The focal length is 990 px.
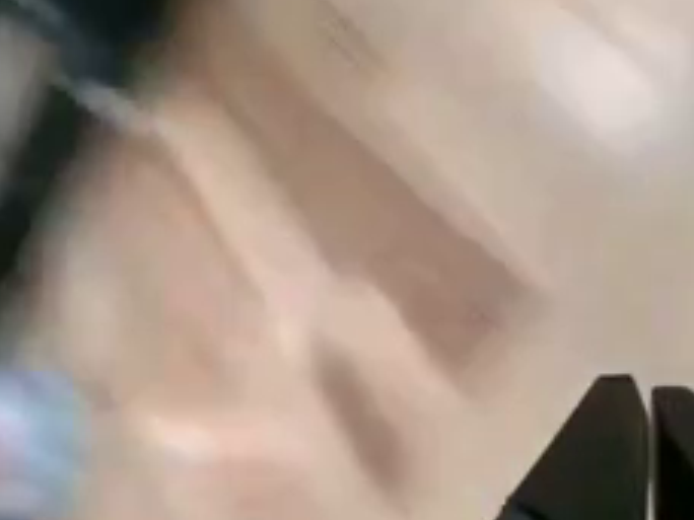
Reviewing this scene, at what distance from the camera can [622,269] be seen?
195 mm

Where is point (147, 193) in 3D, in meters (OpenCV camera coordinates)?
(-0.085, -0.030, 0.468)

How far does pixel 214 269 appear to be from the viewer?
41.2cm

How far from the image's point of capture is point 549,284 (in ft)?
0.884

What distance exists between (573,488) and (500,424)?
13.9 cm

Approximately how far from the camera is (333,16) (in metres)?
0.380

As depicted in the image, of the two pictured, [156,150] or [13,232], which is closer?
[156,150]

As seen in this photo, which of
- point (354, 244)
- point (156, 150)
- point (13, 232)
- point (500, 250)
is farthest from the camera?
point (13, 232)

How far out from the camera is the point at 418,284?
31.3cm

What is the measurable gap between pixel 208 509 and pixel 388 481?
101mm

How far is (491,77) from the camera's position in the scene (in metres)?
0.303

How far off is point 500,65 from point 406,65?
0.046 m

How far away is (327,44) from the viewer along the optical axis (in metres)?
0.378

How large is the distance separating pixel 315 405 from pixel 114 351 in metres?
0.150

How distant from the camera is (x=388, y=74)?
0.346 meters

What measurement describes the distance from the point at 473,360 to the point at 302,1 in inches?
7.01

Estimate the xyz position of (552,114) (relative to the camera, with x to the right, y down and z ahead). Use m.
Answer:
(0.059, -0.042, 0.280)

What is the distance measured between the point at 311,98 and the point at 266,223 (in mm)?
50

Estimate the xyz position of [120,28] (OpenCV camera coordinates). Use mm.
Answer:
(-101, -107, 488)

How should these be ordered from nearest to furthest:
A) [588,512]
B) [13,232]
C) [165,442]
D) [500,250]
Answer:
1. [588,512]
2. [500,250]
3. [165,442]
4. [13,232]

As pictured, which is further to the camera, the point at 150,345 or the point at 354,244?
the point at 150,345

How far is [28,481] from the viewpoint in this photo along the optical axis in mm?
450

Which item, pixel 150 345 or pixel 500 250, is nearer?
pixel 500 250
